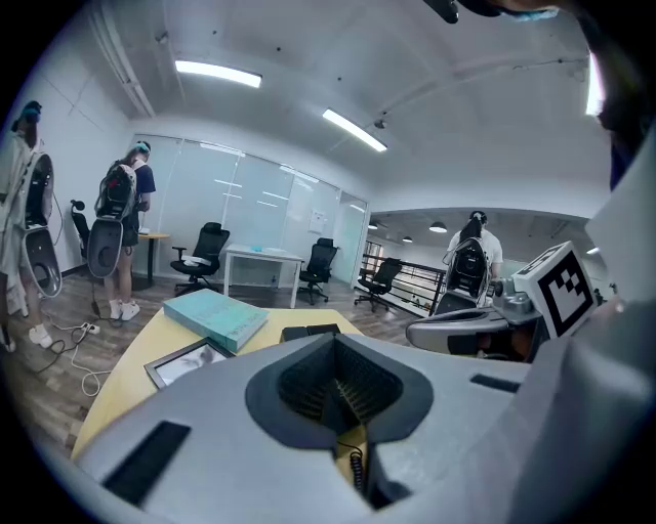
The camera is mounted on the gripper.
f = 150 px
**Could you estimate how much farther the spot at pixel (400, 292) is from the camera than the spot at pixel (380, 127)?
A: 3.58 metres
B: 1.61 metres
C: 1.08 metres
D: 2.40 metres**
B

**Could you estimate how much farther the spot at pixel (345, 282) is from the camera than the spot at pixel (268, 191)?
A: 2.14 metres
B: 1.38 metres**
B

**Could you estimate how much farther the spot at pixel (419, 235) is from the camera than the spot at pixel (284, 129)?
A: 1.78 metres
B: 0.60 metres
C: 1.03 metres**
A

